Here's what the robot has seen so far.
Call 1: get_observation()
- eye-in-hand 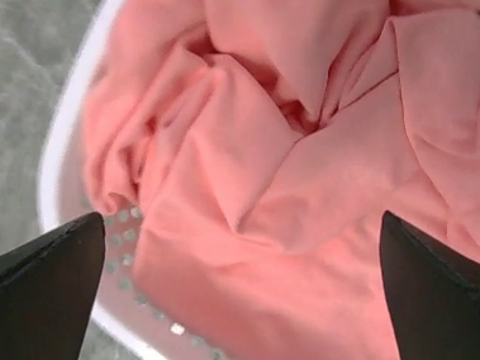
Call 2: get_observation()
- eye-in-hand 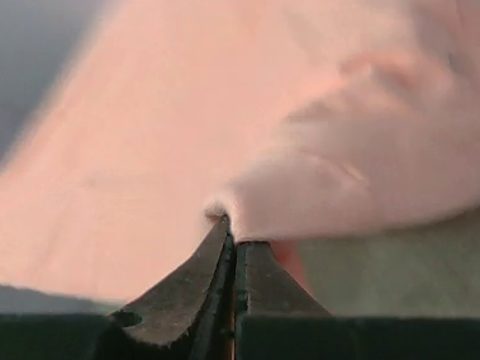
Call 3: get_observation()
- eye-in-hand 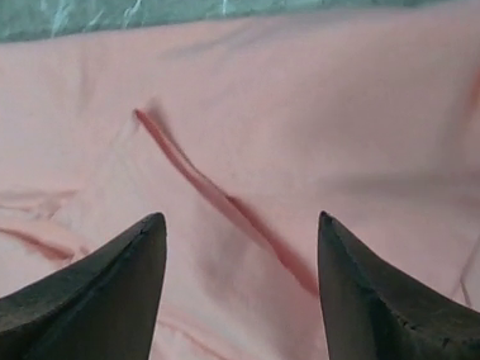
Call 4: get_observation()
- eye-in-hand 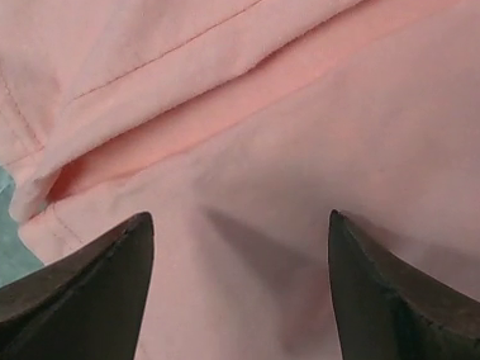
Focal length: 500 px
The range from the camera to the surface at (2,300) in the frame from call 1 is 0.093 m.
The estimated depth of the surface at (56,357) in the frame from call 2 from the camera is 0.033 m.
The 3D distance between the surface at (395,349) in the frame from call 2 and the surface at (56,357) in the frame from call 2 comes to 0.022 m.
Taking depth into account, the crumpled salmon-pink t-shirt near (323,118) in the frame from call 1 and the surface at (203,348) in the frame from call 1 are 0.126 m apart.
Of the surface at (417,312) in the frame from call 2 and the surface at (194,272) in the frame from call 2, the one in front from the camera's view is the surface at (194,272) in the frame from call 2.
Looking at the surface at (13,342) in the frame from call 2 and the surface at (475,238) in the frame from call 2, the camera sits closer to the surface at (13,342) in the frame from call 2.
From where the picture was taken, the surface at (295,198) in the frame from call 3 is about 0.221 m away.
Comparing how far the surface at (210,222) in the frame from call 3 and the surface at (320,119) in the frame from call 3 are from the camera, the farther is the surface at (210,222) in the frame from call 3.
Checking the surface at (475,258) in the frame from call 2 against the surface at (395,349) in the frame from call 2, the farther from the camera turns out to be the surface at (475,258) in the frame from call 2.
